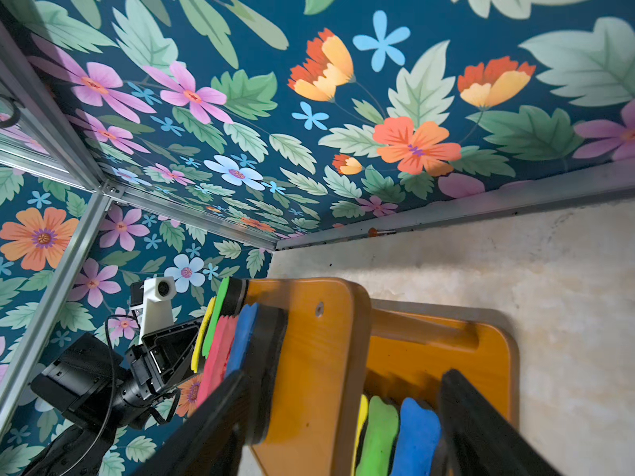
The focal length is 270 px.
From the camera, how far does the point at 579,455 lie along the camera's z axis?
0.14 metres

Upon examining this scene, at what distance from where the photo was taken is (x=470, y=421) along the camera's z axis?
7.0cm

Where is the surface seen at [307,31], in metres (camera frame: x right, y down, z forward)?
(-0.006, -0.120, 0.164)

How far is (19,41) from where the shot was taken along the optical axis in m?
0.26

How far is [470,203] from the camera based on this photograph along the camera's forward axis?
0.861ft

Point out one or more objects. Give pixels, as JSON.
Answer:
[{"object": "blue eraser", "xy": [242, 341]}]

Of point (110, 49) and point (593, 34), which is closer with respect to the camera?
point (593, 34)

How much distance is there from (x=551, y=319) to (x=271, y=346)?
184 millimetres

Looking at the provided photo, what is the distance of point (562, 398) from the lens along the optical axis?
0.501 feet

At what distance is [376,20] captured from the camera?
144 millimetres

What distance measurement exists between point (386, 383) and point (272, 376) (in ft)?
0.49

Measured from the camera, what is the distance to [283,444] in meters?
0.14

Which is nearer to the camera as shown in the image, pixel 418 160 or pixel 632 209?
pixel 632 209

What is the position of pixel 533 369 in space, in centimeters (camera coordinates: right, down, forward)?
(14.4, 8.2, 16.9)

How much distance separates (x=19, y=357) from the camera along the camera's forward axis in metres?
0.56

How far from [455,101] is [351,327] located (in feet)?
0.52

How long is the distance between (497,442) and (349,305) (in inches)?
2.63

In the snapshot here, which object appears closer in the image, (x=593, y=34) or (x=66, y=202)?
(x=593, y=34)
